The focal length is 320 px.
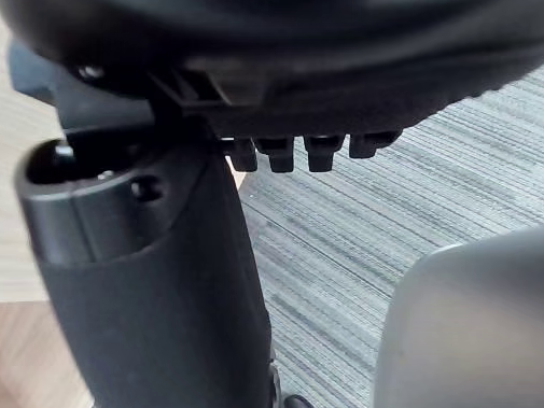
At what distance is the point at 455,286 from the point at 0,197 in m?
0.443

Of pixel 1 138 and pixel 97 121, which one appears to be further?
pixel 1 138

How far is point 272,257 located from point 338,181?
0.693ft

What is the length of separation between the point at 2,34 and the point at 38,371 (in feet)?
2.333

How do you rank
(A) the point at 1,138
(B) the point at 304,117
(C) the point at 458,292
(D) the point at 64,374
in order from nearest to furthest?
(B) the point at 304,117
(C) the point at 458,292
(A) the point at 1,138
(D) the point at 64,374

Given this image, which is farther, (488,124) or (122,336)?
(488,124)

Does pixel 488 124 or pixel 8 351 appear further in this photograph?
pixel 8 351

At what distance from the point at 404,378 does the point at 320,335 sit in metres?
0.571

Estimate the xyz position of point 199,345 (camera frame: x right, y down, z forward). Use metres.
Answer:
(-0.012, 0.024, 0.056)

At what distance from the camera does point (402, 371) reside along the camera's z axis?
0.086 meters

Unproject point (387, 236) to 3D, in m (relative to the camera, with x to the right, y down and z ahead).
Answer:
(0.221, 0.063, 0.616)

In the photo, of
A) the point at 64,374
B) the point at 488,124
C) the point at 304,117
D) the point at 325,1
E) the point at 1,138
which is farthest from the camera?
the point at 64,374

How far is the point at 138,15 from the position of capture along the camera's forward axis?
43 mm

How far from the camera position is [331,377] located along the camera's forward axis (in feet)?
1.944

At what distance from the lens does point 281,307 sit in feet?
2.128

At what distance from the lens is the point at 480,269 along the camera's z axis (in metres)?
0.093

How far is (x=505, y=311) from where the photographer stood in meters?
0.079

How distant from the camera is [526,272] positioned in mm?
86

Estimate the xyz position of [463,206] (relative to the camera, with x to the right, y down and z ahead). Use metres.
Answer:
(0.351, 0.004, 0.587)

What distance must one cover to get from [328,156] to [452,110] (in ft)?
2.046

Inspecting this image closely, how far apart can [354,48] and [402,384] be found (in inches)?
3.24

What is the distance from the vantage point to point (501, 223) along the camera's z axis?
562 mm

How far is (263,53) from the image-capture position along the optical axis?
0.046 metres
